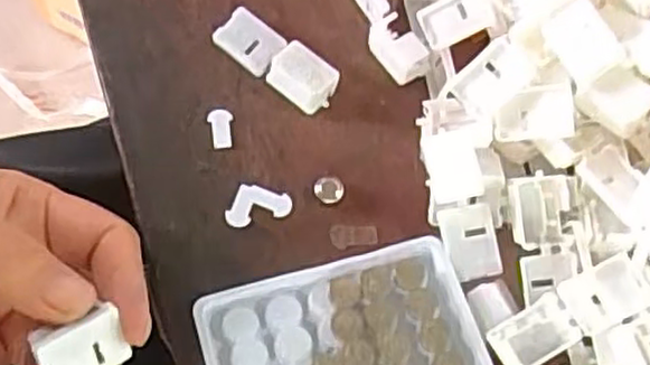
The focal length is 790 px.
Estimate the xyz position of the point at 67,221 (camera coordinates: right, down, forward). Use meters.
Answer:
(-0.089, 0.013, 0.266)

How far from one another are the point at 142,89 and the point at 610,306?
194mm

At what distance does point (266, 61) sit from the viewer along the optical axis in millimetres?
323

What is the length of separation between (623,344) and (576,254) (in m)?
0.03

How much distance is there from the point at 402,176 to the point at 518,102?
5.1 cm

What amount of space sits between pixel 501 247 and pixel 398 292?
0.142 ft

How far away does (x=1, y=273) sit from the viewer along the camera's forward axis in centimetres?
23.2

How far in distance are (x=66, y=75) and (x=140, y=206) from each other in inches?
36.35

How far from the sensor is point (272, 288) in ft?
0.93

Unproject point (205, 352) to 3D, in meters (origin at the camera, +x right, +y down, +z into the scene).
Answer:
(-0.042, 0.059, 0.275)

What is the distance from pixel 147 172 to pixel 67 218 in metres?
0.05

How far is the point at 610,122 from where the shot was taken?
295mm

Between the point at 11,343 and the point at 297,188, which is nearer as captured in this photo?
the point at 11,343

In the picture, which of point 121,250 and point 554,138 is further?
point 554,138

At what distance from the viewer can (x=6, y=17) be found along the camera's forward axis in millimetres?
1161

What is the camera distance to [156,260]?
11.38 inches

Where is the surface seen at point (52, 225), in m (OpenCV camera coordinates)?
(-0.094, 0.015, 0.265)

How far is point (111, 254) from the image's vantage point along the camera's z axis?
0.857ft

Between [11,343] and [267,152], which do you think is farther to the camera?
[267,152]

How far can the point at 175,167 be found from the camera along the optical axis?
306mm

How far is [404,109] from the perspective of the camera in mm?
325
